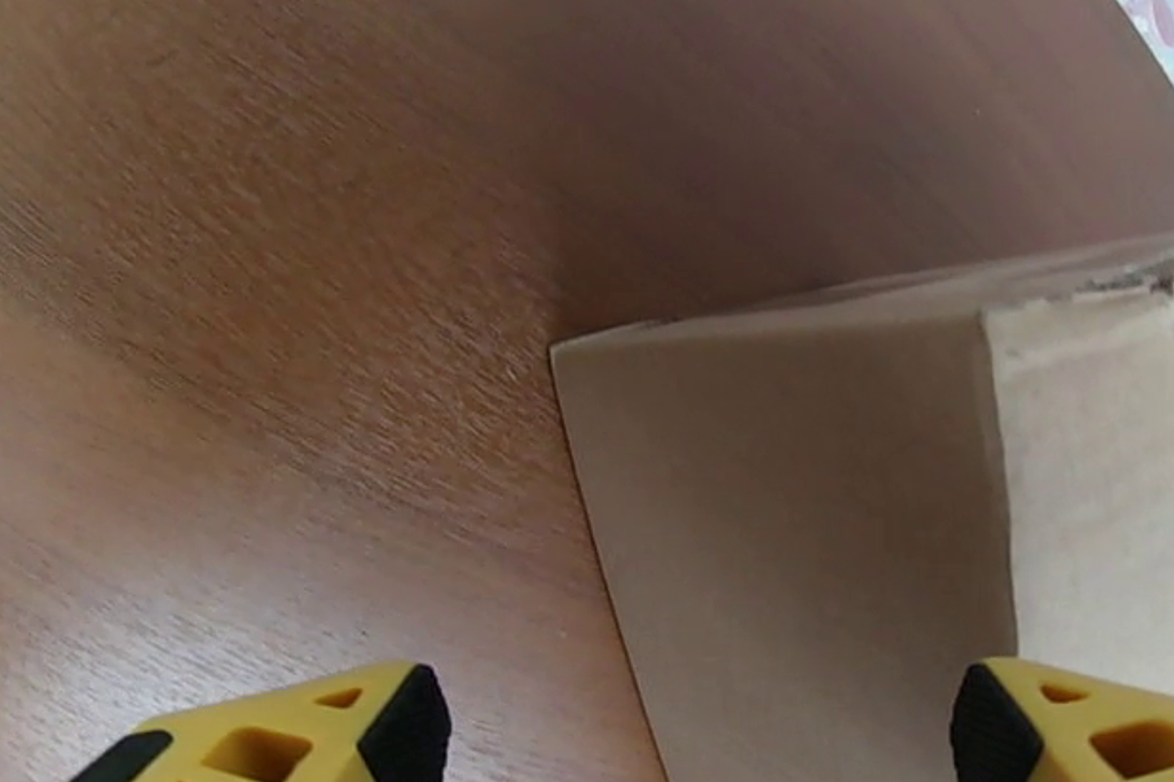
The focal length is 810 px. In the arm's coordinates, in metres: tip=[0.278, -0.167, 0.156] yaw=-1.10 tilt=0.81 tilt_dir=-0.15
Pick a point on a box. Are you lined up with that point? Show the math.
Box: pixel (867, 488)
Spot straight below the gripper: (441, 533)
Gap right in the picture ≈ 0.039 m
Gap up in the picture ≈ 0.023 m
Picture right, in the arm's axes = (cos(yaw), sin(yaw)) = (cos(-1.10), sin(-1.10)) = (0.454, -0.891)
Picture up, in the arm's axes = (-sin(yaw), cos(yaw)) = (0.891, 0.454)
Move = gap right × picture right + gap up × picture up = 0.039 × (0.454, -0.891) + 0.023 × (0.891, 0.454) = (0.038, -0.024) m
New position = tip + move = (0.278, -0.167) + (0.038, -0.024) = (0.316, -0.191) m
Length of the move = √(0.038² + (-0.024)²) = 0.045 m
Lined up (within 0.02 m)? 0.045 ≥ 0.02, so no
